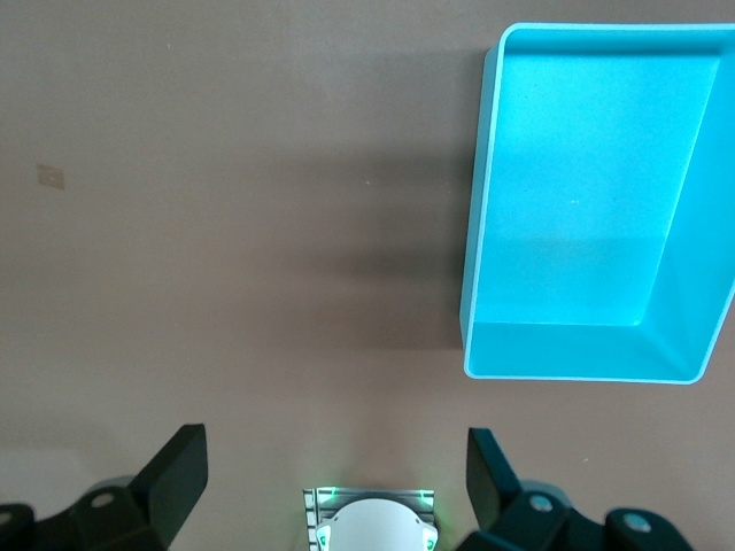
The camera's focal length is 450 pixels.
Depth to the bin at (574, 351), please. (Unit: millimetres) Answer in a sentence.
It's roughly 486 millimeters from the lens.
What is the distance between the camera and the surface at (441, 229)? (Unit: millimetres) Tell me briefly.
Roughly 495 millimeters from the viewpoint.
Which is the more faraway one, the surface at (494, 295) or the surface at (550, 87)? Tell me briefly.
The surface at (494, 295).
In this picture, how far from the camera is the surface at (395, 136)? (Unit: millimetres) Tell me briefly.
Around 457 millimeters.
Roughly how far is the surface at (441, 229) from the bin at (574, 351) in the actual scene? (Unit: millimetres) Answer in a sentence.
The distance is about 199 millimeters.
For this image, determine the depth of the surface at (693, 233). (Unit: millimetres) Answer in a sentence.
It's 450 millimeters away.
